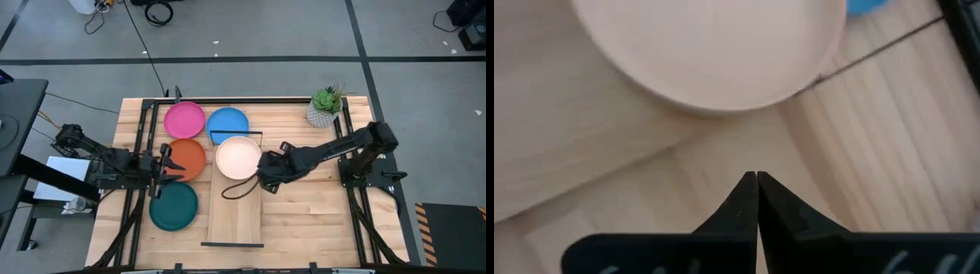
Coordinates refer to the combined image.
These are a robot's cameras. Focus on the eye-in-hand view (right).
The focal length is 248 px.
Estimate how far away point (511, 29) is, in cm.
16.4
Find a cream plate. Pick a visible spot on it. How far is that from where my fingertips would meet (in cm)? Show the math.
Where the fingertips would meet: at (759, 180), depth ≈ 10.9 cm
Cream plate: at (710, 46), depth ≈ 17.6 cm
Forward = object depth − fingertip depth = 17.6 − 10.9 = 6.7 cm
Right of the fingertips ≈ -2.8 cm
Down from the fingertips ≈ -8.4 cm
Total distance = √(forward² + right² + down²) = √(6.7² + (-2.8)² + (-8.4)²) = 11.1 cm
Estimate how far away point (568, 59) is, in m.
0.17
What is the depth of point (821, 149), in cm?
26.4
